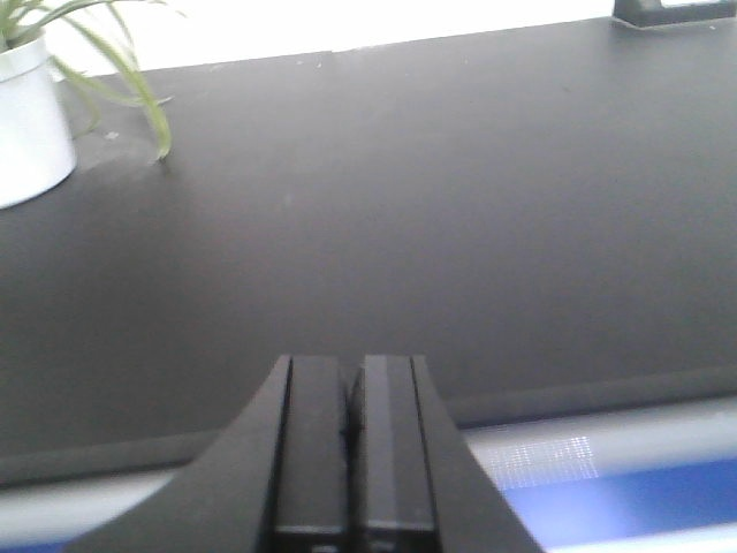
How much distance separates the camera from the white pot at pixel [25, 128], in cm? Around 51.3cm.
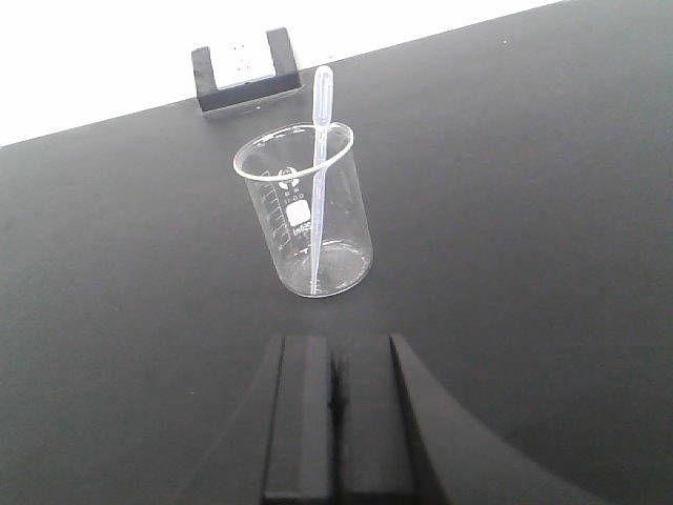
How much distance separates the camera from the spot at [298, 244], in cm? Around 32.3cm.
